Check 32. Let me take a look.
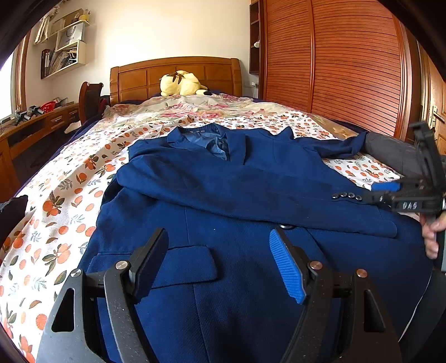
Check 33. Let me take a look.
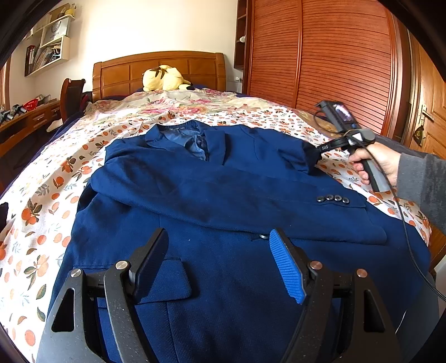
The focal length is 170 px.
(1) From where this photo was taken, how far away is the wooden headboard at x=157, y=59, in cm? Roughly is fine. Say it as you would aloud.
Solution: One hundred twenty-seven centimetres
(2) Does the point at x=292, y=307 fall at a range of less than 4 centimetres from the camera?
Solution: No
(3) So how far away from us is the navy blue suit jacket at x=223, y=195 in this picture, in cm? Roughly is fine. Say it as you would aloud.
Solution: Twenty-three centimetres
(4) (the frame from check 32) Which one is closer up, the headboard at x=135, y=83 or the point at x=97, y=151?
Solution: The point at x=97, y=151
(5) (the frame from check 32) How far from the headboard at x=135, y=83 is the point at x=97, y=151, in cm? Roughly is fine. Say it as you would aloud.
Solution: One hundred forty-four centimetres
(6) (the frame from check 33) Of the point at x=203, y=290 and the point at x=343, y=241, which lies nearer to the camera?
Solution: The point at x=203, y=290
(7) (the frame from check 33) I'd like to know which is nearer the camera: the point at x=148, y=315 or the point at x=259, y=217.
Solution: The point at x=148, y=315
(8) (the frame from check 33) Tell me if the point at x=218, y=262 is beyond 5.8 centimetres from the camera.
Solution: Yes
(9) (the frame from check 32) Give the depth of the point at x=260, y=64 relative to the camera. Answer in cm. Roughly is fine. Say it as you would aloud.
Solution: One hundred thirty centimetres
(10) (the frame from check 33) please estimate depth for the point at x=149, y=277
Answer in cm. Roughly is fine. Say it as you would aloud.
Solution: Seven centimetres
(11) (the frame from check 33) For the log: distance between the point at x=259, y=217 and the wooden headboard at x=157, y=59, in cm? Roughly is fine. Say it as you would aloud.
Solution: One hundred seventy-nine centimetres
